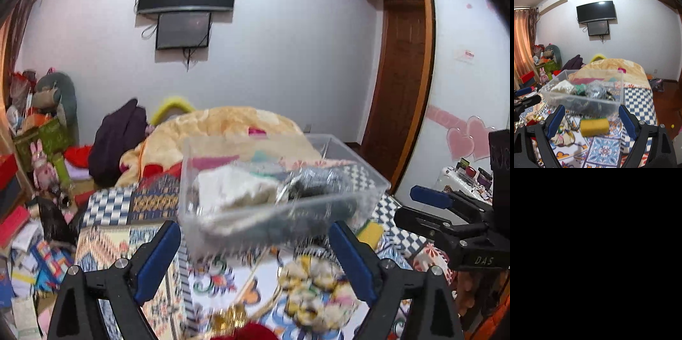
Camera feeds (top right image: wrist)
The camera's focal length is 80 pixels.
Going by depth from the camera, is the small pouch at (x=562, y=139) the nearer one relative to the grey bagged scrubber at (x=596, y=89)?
yes
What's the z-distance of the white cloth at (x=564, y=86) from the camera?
231mm
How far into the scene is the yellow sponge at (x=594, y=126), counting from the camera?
151mm
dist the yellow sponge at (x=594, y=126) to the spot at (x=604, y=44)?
1552mm
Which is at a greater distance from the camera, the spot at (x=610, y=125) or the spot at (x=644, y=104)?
the spot at (x=644, y=104)
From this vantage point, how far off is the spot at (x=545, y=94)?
218mm
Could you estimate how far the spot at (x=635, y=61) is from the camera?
1479mm
